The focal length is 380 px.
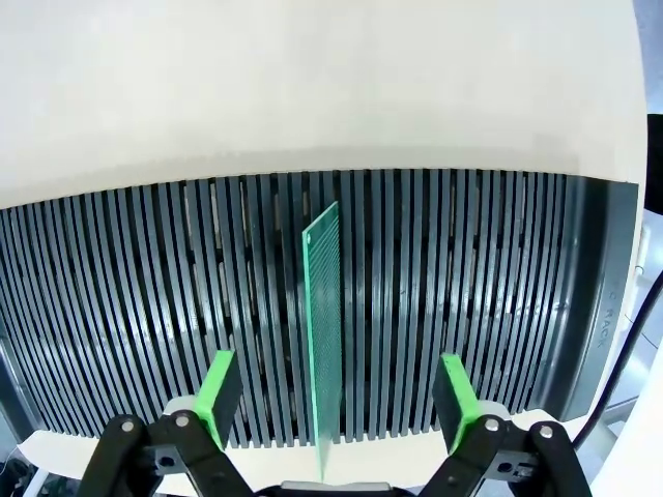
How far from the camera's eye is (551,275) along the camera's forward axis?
0.212 metres

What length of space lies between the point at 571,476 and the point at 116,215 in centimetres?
22.7

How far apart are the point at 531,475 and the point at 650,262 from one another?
33.2cm

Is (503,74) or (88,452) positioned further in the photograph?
(88,452)

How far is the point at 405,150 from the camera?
0.204 m

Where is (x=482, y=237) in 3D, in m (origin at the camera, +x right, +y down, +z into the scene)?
(0.087, -0.013, 0.200)

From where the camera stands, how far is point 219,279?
19.6 centimetres

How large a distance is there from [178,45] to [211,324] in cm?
16.3

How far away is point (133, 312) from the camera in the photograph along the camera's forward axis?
19.4cm

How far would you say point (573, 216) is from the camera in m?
0.201

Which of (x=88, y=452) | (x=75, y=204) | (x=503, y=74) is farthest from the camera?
(x=88, y=452)

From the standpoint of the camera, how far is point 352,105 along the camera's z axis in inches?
7.65

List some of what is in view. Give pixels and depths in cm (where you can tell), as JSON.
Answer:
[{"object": "long black ribbed rack", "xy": [486, 312], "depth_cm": 21.4}, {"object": "thin green BCB", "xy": [324, 331]}]

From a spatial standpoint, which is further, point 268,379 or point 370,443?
point 370,443

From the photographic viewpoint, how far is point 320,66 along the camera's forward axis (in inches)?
7.35

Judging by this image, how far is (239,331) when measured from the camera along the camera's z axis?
0.204 meters

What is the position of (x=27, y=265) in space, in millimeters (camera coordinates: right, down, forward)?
(-196, 4, 182)

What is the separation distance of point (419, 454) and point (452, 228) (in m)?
0.191
